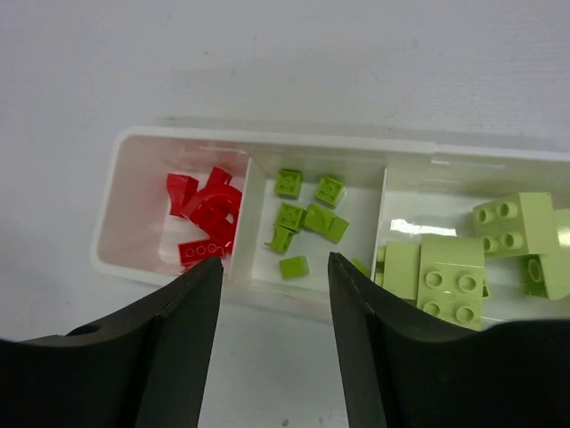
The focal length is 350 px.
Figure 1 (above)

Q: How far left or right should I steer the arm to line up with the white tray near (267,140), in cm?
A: The sideways correction needed to align the end effector with the white tray near (267,140) is 0.6 cm to the left.
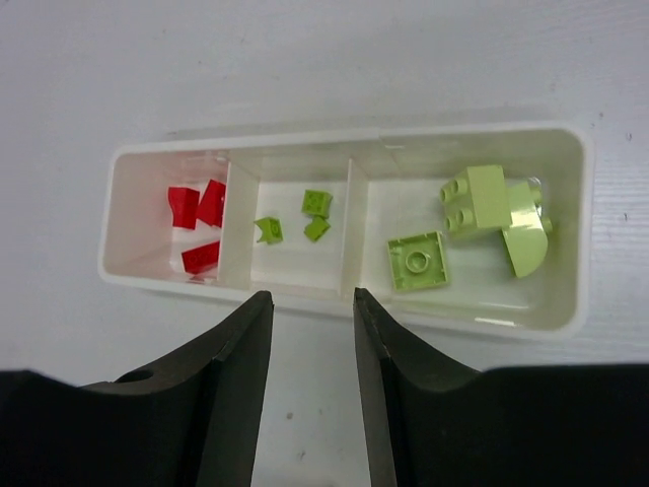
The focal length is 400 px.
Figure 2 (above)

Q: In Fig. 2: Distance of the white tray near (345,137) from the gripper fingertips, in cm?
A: The straight-line distance between the gripper tips and the white tray near (345,137) is 10.4 cm.
